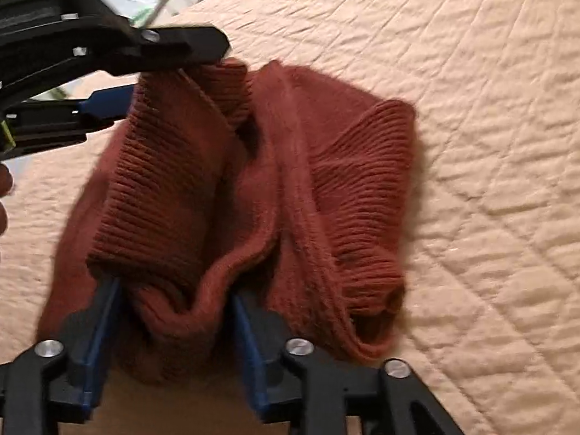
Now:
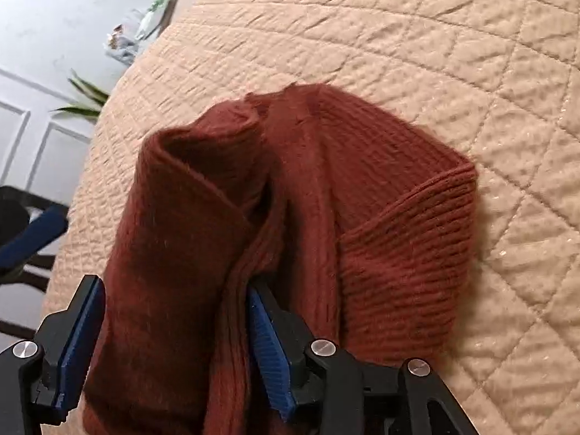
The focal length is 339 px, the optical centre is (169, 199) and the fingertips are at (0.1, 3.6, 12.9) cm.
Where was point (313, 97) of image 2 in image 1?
[292, 72]
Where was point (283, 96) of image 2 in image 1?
[267, 66]
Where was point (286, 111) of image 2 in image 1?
[269, 76]
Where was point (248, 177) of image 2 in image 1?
[237, 104]
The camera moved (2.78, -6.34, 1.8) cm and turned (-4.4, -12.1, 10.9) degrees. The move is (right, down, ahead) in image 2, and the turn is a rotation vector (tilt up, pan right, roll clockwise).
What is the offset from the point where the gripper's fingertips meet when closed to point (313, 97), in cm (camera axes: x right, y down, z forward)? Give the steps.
Match in image 1: (292, 72)
Lens distortion: too large to triangulate
Depth by eye ~ 14.9 cm
Right of the camera ~ 7.0 cm
Down from the camera ~ -5.0 cm
From the fingertips = (right, down, depth) - fingertips = (7.0, -5.0, 14.9) - (0.1, 3.6, 12.9) = (6.9, -8.6, 2.0) cm
Between the fingers? no
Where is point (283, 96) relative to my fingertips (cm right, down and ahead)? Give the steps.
Match in image 1: (267, 66)
Lens distortion: too large to triangulate
Depth by eye ~ 16.4 cm
Right of the camera ~ 5.9 cm
Down from the camera ~ -5.4 cm
From the fingertips = (right, down, depth) - fingertips = (5.9, -5.4, 16.4) - (0.1, 3.6, 12.9) = (5.8, -9.0, 3.5) cm
Between the fingers? no
